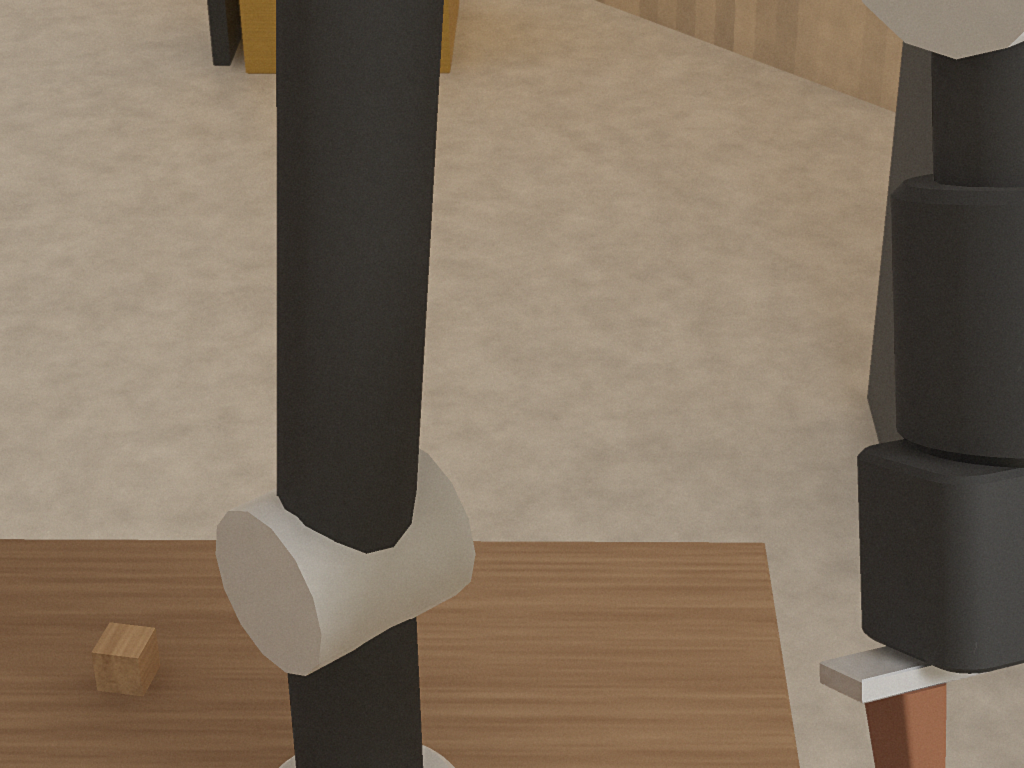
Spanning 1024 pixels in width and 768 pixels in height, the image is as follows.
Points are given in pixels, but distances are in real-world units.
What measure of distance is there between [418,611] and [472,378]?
199.8 centimetres

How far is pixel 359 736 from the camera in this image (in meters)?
0.74

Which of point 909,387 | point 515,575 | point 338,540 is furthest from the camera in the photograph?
point 515,575

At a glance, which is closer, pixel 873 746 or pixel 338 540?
pixel 873 746

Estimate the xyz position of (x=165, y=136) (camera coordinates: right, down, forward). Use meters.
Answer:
(-0.627, -0.448, 3.461)

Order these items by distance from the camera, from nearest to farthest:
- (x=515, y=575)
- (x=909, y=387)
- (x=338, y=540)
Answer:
1. (x=909, y=387)
2. (x=338, y=540)
3. (x=515, y=575)

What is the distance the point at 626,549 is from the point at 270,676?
0.661 feet

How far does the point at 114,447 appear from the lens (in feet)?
8.44

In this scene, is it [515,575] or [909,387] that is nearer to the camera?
[909,387]

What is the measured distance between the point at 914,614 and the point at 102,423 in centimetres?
226.2

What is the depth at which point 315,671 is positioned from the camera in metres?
0.72

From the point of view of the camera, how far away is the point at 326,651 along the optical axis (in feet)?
2.27

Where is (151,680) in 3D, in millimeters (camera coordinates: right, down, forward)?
(-171, 141, 908)

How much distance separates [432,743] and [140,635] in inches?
5.89

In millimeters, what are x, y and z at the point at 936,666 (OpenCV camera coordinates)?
(102, 68, 459)

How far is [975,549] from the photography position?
44.7 centimetres

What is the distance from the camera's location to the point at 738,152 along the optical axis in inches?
132.93

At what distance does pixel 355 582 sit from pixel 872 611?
257 millimetres

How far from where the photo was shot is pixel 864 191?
3.23 m

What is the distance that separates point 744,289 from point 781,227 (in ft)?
0.75

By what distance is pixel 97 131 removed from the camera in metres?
3.48

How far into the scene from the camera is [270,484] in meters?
2.49

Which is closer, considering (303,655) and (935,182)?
(935,182)
